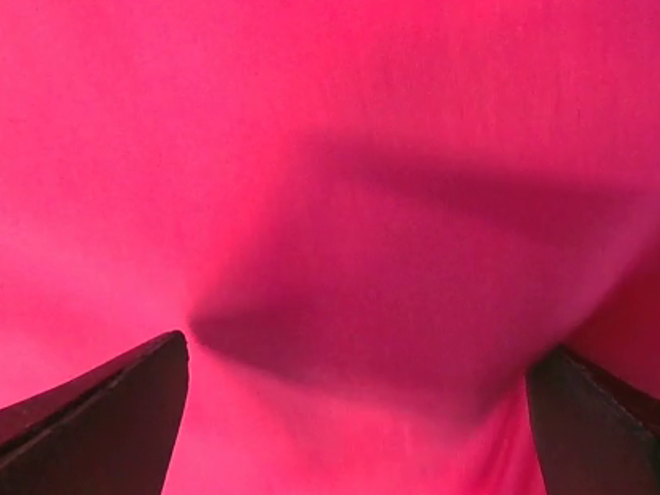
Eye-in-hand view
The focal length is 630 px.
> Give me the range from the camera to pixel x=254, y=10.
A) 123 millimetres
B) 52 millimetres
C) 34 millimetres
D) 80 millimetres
A
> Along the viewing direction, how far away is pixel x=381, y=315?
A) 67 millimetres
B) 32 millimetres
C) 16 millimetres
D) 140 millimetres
D
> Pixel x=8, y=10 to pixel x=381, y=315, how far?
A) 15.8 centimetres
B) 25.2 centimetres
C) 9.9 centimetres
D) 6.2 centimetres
C
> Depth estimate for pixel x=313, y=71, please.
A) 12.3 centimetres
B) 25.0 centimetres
A
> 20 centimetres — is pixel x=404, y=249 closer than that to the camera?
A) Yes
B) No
A
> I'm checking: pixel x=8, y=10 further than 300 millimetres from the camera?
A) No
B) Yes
A
